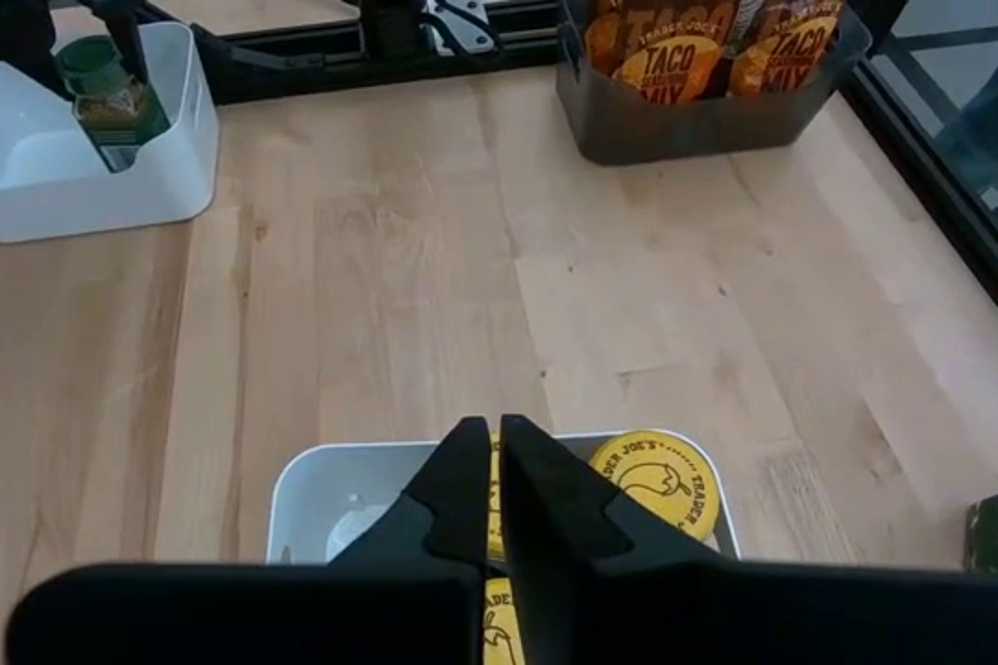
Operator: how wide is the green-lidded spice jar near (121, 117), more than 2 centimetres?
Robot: yes
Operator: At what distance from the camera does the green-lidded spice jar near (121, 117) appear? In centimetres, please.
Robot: Measured from the camera, the green-lidded spice jar near (121, 117) is 38.7 centimetres away.
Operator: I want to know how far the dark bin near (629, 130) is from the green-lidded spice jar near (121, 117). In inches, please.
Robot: The dark bin near (629, 130) and the green-lidded spice jar near (121, 117) sit about 13.8 inches from each other.
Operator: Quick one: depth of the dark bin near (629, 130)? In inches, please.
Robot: The dark bin near (629, 130) appears at a camera distance of 17.2 inches.
